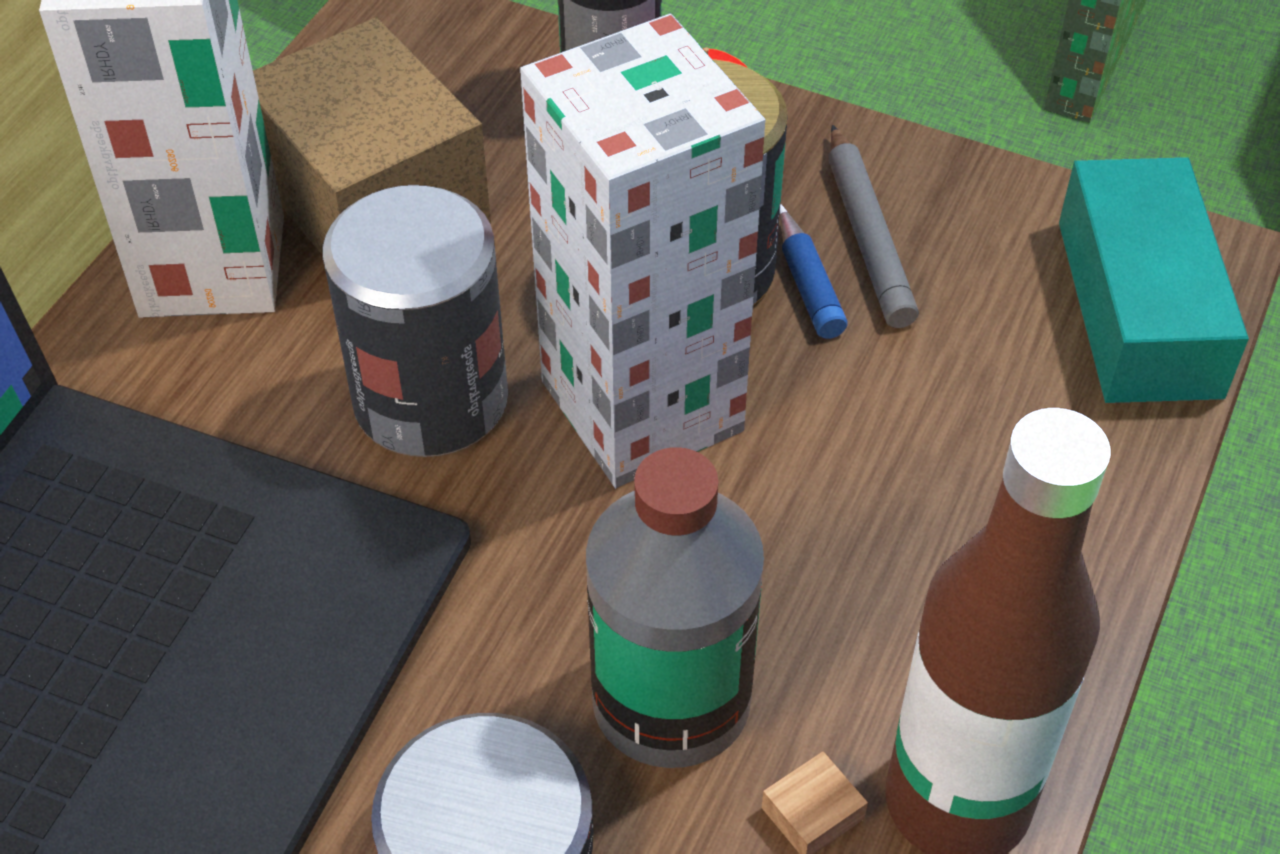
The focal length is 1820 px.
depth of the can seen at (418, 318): 30.3 inches
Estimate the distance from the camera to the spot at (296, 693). 29.8 inches
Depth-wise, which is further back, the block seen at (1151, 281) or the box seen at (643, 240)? the block
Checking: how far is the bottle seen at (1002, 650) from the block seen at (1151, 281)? 12.3 inches
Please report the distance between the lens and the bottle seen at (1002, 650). 23.9 inches
